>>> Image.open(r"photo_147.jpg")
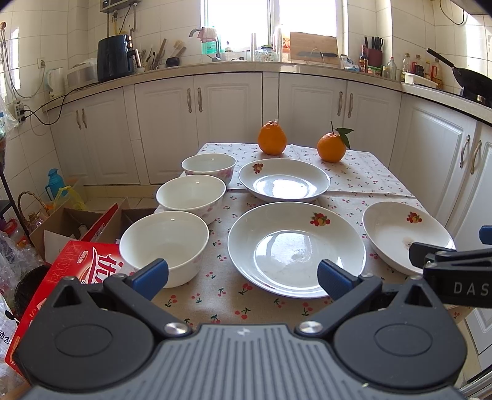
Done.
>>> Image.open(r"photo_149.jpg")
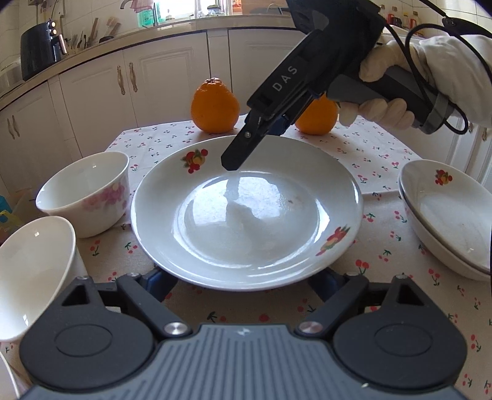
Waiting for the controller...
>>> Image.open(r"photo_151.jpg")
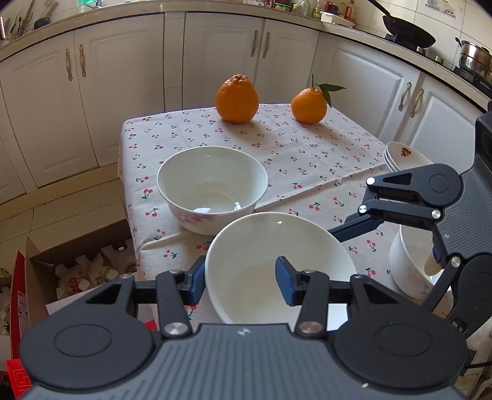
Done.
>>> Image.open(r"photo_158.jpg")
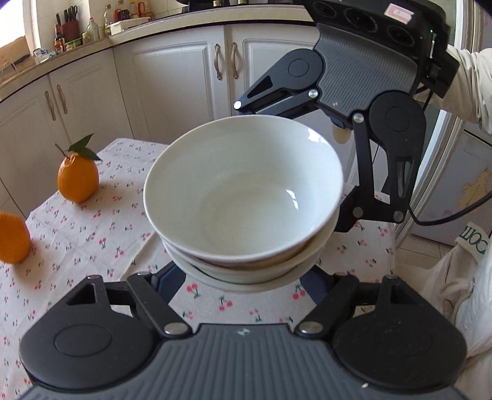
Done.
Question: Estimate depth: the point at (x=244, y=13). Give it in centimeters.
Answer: 52.5 cm.

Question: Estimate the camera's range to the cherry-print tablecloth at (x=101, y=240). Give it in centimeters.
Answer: 27.1 cm.

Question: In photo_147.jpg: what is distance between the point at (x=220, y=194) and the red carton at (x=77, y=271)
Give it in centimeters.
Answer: 41.3 cm.

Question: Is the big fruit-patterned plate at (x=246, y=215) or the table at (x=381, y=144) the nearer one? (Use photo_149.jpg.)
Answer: The big fruit-patterned plate.

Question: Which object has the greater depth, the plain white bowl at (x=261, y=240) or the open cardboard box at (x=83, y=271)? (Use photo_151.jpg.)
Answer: The open cardboard box.

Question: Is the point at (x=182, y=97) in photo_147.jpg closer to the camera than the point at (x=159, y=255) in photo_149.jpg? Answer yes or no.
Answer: No.

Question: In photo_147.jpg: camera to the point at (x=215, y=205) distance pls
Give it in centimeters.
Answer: 33.2 cm.

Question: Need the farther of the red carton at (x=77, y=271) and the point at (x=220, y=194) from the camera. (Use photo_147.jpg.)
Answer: The red carton at (x=77, y=271).

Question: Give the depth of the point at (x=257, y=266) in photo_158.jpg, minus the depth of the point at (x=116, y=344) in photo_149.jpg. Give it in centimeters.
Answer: 4.7 cm.

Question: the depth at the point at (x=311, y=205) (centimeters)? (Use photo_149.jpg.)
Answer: 19.1 cm.

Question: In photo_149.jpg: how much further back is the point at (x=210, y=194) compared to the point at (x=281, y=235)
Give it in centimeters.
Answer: 3.7 cm.

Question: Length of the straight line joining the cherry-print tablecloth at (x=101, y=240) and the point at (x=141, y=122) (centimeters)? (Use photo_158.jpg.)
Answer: 102.2 cm.

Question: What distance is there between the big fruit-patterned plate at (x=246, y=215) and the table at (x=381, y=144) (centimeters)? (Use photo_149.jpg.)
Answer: 30.8 cm.

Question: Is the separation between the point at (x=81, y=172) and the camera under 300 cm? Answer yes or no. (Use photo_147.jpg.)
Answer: Yes.

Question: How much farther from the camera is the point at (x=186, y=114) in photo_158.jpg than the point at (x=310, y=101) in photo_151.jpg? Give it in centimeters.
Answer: 51.6 cm.

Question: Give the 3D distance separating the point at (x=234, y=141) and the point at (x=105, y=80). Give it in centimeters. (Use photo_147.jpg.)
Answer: 93.2 cm.

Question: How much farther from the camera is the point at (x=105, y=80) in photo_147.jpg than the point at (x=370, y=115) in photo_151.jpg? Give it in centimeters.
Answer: 15.8 cm.

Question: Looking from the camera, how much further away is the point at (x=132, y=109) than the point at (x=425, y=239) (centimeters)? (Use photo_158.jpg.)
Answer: 16.1 cm.

